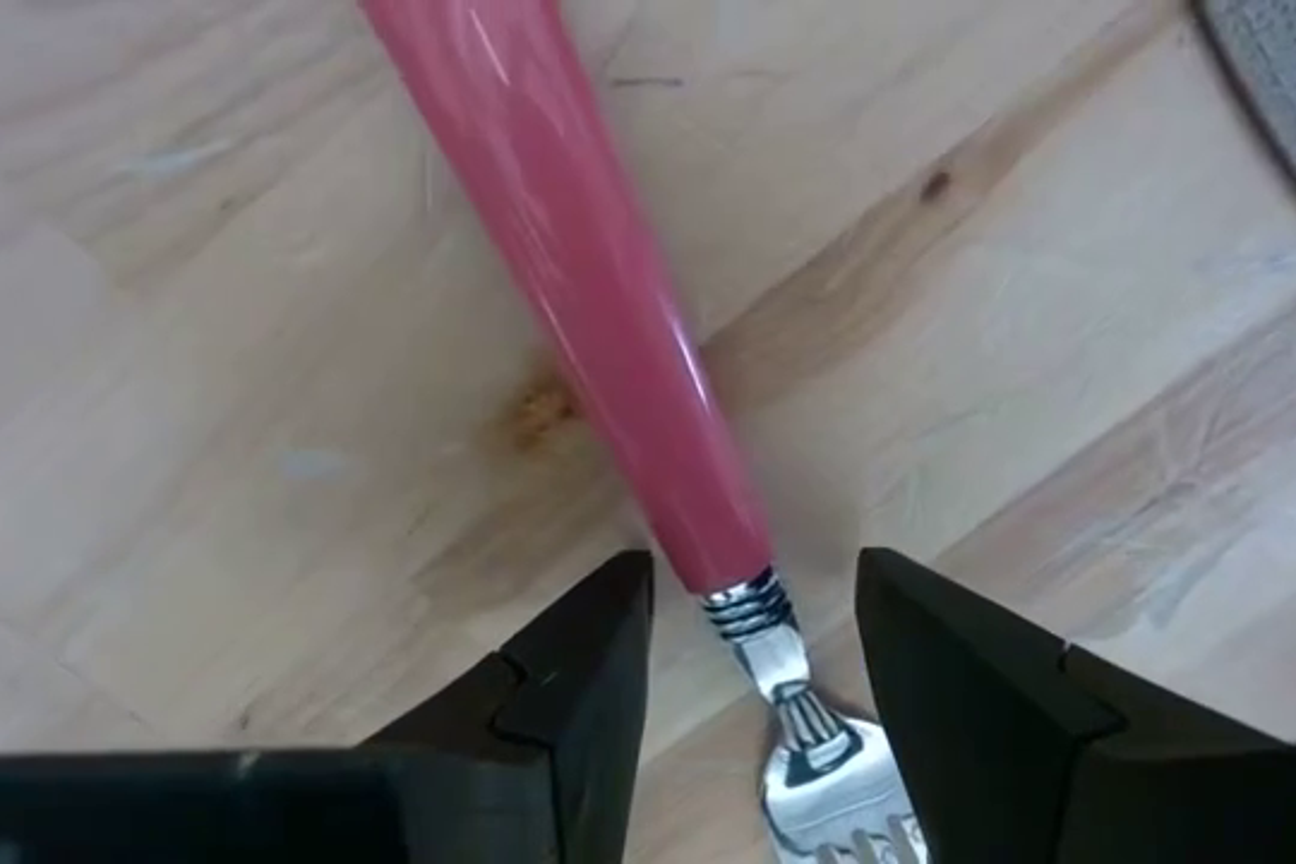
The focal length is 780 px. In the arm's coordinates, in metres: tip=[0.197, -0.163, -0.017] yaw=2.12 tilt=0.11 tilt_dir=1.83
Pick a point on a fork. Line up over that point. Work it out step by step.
Fork: pixel (692, 457)
Spot straight below the gripper: (746, 576)
Offset right in the image ≈ -0.010 m
Offset up in the image ≈ 0.025 m
Image right, in the arm's axes = (cos(yaw), sin(yaw)) = (cos(2.12), sin(2.12)) = (-0.522, 0.853)
Image up, in the arm's axes = (-sin(yaw), cos(yaw)) = (-0.853, -0.522)
Move = offset right × image right + offset up × image up = -0.010 × (-0.522, 0.853) + 0.025 × (-0.853, -0.522) = (-0.016, -0.022) m
New position = tip + move = (0.197, -0.163) + (-0.016, -0.022) = (0.181, -0.185) m
Length of the move = √((-0.016)² + (-0.022)²) = 0.027 m
Lined up to begin with (within 0.02 m)? 0.027 ≥ 0.02, so no
